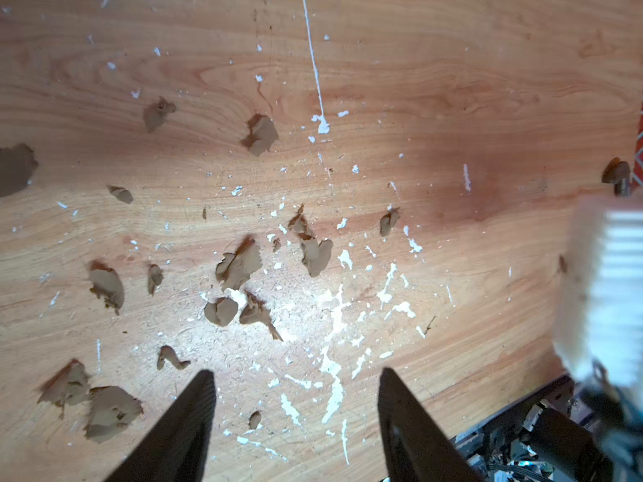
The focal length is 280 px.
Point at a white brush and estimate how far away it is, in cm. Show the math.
Position in the image: (618, 323)
Endpoints: (618, 197), (618, 387)
Size in the image = 387 - 197 = 190 px
Actual size ≈ 8.9 cm
Depth = focal length * actual size / size in the image = 280 * 8.9 / 190 = 13.1 cm
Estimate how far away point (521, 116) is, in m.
0.308
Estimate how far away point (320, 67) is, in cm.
21.1
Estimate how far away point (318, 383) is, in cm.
24.8
